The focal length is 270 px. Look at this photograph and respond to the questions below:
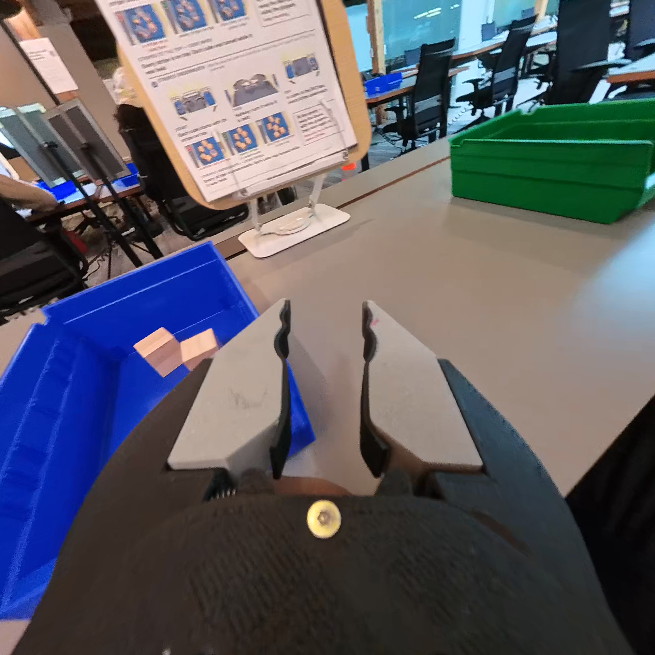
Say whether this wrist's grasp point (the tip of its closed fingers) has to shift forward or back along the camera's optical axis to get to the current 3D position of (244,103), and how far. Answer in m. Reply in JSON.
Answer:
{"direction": "forward", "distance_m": 0.259}

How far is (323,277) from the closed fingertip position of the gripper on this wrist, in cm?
29.9

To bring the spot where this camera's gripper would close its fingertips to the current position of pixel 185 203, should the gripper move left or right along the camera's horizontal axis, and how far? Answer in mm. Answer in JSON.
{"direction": "left", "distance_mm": 934}

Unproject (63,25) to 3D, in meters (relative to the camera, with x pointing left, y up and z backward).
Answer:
(4.358, 4.995, -4.539)

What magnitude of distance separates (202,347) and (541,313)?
0.372 metres

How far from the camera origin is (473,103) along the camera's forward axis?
322.9 centimetres

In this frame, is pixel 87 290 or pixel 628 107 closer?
pixel 87 290

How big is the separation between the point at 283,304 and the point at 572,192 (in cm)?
49.6

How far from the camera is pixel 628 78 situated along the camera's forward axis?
47.83 inches

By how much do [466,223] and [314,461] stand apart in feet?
1.479

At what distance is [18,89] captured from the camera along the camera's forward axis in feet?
12.493

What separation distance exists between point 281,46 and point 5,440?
57.0 cm

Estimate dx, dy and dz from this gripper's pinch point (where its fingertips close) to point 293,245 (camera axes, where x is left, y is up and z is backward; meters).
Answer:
(0.067, 0.149, -0.397)

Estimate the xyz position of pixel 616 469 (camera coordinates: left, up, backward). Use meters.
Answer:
(-0.338, -0.166, -0.322)

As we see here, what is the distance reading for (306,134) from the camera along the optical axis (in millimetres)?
455

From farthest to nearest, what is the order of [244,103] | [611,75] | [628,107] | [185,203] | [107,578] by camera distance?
[185,203] → [611,75] → [628,107] → [244,103] → [107,578]

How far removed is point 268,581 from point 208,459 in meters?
0.029

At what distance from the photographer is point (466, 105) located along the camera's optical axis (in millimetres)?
4070

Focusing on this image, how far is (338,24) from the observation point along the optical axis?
431mm

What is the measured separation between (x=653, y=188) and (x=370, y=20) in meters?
6.585

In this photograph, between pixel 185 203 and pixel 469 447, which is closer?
pixel 469 447

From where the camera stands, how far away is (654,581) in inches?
9.45

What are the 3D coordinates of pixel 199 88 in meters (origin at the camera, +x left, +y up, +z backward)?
(0.181, 0.337, -0.388)

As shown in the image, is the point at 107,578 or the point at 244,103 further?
the point at 244,103

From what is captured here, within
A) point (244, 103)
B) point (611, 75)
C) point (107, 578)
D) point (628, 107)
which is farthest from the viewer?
point (611, 75)

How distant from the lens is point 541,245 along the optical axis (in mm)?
382

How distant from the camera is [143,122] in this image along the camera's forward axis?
1.448 m
